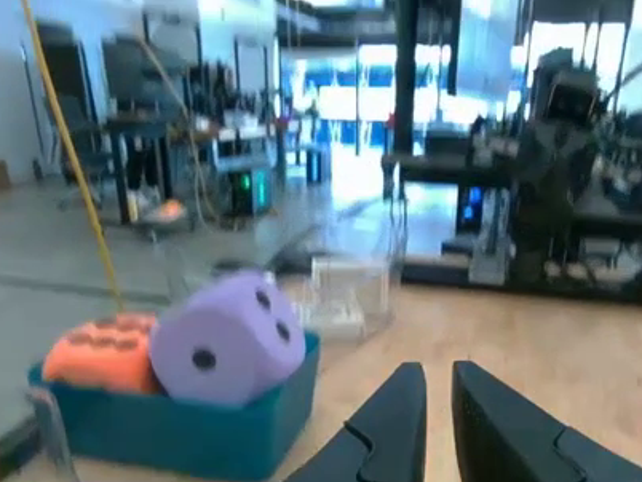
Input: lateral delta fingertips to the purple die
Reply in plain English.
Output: 4.5 inches to the left to line up with the purple die.
